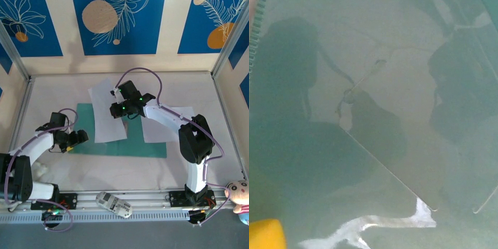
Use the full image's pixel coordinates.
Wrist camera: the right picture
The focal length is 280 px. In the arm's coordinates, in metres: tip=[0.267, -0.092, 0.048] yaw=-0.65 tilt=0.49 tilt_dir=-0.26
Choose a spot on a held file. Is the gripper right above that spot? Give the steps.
Held file: pixel (382, 150)
Going straight down, the gripper lands at: (373, 190)
Error right in the picture ≈ 0.004 m
Error up in the picture ≈ 0.017 m
Picture right, in the arm's axes = (cos(yaw), sin(yaw)) = (cos(-0.65), sin(-0.65)) = (0.796, -0.605)
Picture up, in the arm's axes = (-sin(yaw), cos(yaw)) = (0.605, 0.796)
Move = error right · picture right + error up · picture up = 0.004 · (0.796, -0.605) + 0.017 · (0.605, 0.796) = (0.013, 0.011) m
Goal = tip + move = (0.267, -0.092) + (0.013, 0.011) = (0.280, -0.081) m
Distance to move = √(0.013² + 0.011²) = 0.017 m
Lined up (within 0.02 m)? 0.017 < 0.02, so yes
